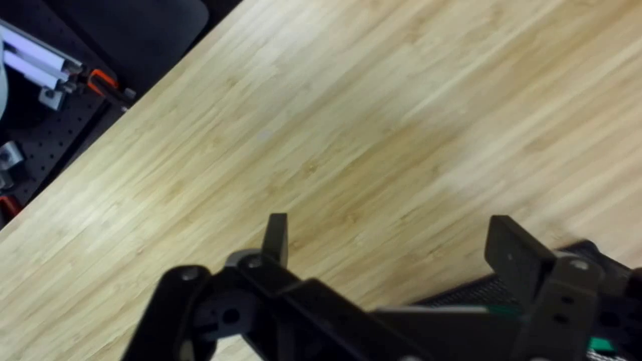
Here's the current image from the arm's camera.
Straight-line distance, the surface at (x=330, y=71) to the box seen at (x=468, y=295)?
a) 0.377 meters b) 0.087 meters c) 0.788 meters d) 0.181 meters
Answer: d
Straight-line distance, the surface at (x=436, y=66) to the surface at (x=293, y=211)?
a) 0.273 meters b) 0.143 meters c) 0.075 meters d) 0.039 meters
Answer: b
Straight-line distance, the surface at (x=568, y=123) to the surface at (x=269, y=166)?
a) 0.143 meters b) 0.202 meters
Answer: b
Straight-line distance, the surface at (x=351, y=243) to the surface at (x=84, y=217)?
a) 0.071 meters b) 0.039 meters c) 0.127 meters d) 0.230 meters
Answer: d
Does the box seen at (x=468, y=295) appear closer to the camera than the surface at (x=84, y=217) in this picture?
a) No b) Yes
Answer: b
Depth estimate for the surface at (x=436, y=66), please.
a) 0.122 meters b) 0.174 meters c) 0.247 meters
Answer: c
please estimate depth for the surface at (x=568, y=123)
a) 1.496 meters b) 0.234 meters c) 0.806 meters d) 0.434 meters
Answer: b
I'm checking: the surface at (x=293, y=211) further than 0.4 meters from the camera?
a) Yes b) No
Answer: b
